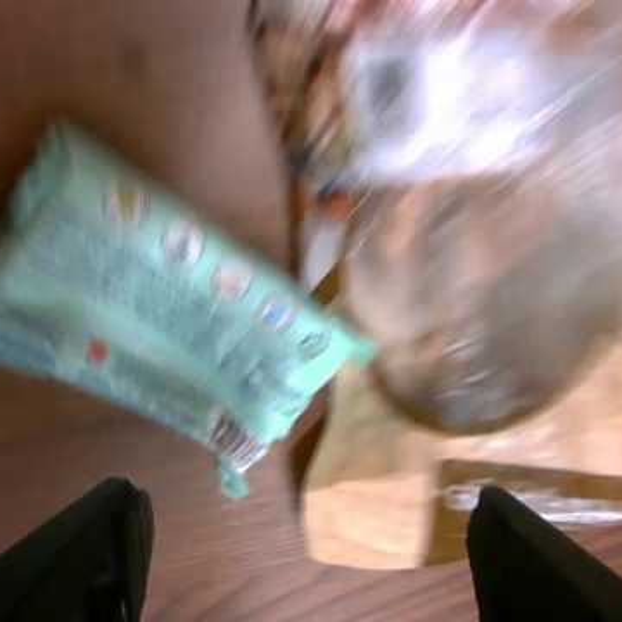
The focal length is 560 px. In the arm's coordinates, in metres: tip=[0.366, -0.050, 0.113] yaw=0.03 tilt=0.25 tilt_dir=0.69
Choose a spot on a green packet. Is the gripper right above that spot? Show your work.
Green packet: at (121, 304)
Spot straight below the gripper: (246, 333)
Offset right in the image ≈ -0.037 m
Offset up in the image ≈ 0.012 m
Image right, in the arm's axes = (cos(yaw), sin(yaw)) = (cos(0.03), sin(0.03)) = (1.000, 0.030)
Image up, in the arm's axes = (-sin(yaw), cos(yaw)) = (-0.030, 1.000)
Move = offset right * image right + offset up * image up = -0.037 * (1.000, 0.030) + 0.012 * (-0.030, 1.000) = (-0.037, 0.011) m
Target = tip + move = (0.366, -0.050) + (-0.037, 0.011) = (0.329, -0.039) m
Length of the move = sqrt((-0.037)^2 + 0.011^2) = 0.039 m
Lined up (within 0.02 m)? 0.039 >= 0.02, so no
